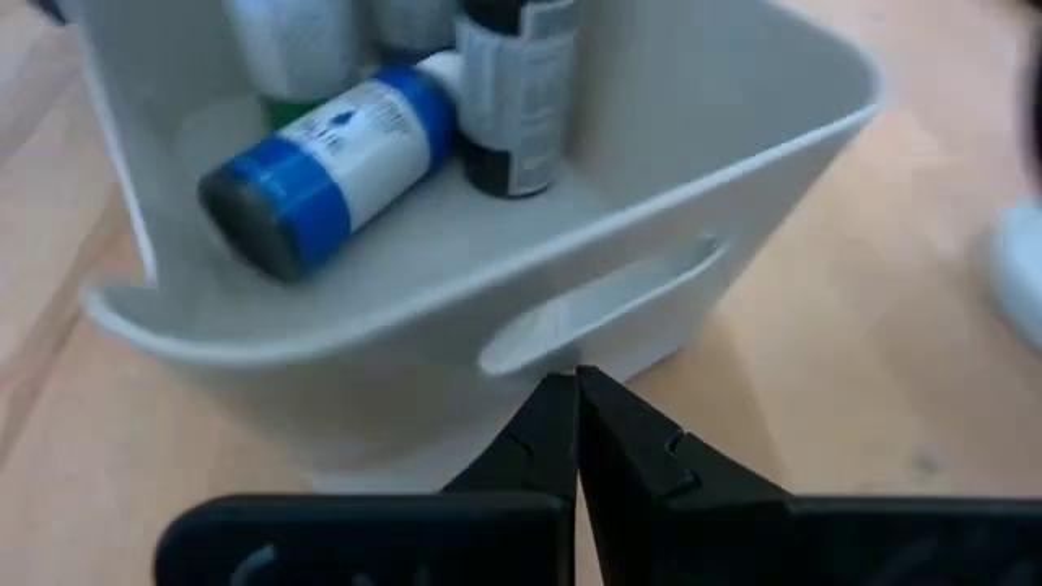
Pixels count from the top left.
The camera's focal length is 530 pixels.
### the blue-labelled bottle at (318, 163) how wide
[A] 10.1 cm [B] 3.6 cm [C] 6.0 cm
B

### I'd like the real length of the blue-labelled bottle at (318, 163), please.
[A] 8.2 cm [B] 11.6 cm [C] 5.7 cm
A

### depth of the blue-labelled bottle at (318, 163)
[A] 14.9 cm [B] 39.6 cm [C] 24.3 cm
A

